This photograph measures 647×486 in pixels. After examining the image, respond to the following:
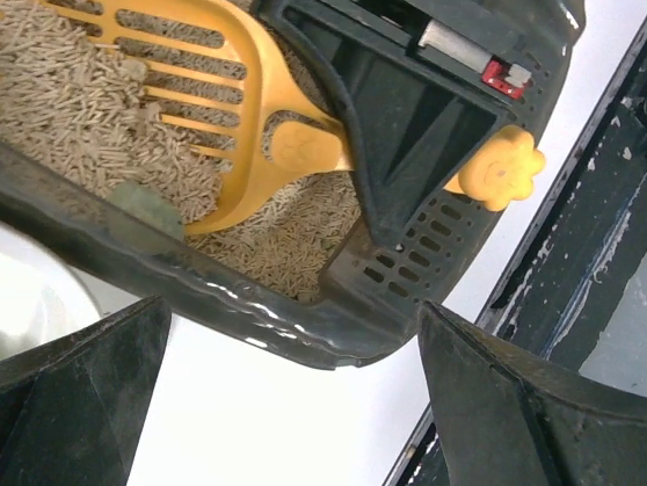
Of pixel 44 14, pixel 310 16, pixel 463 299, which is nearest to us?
pixel 310 16

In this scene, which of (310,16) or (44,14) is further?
(44,14)

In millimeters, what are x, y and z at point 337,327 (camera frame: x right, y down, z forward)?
(7, 39, 210)

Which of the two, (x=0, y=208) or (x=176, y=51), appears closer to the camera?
(x=0, y=208)

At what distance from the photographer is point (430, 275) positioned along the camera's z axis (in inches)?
9.37

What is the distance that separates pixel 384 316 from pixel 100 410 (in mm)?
144

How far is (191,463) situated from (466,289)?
229mm

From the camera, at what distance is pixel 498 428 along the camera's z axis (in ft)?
0.302

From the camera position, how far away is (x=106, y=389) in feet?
0.346

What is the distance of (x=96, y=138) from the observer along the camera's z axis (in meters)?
0.190

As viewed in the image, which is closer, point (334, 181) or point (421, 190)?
point (421, 190)

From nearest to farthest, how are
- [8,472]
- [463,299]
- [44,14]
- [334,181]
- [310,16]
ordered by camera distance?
[8,472], [310,16], [44,14], [334,181], [463,299]

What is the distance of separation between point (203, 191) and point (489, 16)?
138 millimetres

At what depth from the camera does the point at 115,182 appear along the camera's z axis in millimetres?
196

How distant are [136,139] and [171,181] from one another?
0.023 meters

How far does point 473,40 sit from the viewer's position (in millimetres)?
155

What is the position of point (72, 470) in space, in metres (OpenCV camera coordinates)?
(-0.052, 0.047, 0.091)

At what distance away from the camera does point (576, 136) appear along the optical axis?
1.199ft

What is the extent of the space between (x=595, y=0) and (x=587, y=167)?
124 millimetres

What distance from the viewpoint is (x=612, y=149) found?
0.381 m

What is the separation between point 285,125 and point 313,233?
0.103 meters

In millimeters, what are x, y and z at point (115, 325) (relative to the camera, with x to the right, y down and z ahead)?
(-53, 21, 114)

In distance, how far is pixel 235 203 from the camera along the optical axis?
21.1 centimetres
